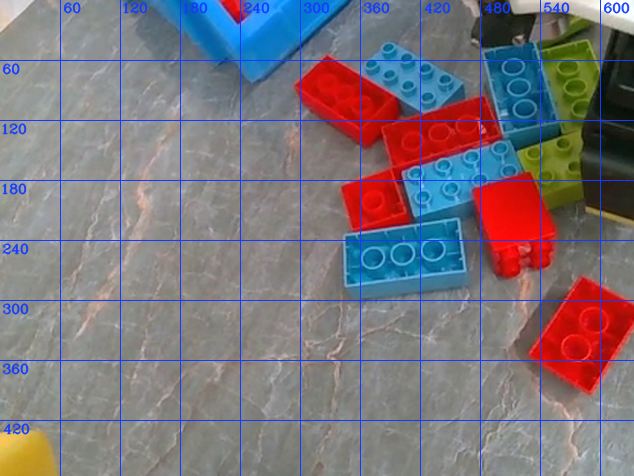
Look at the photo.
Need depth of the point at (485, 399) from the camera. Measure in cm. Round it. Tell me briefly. Somewhere near 29 cm.
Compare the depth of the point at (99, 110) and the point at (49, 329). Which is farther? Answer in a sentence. The more distant is the point at (99, 110).
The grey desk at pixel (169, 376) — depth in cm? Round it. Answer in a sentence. The depth is 35 cm.
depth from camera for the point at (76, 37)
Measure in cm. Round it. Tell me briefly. 52 cm from the camera.
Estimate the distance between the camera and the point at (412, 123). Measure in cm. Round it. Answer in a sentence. The point at (412, 123) sits about 35 cm away.
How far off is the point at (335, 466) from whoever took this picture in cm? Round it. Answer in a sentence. It's about 30 cm away.
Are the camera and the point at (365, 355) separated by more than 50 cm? No.
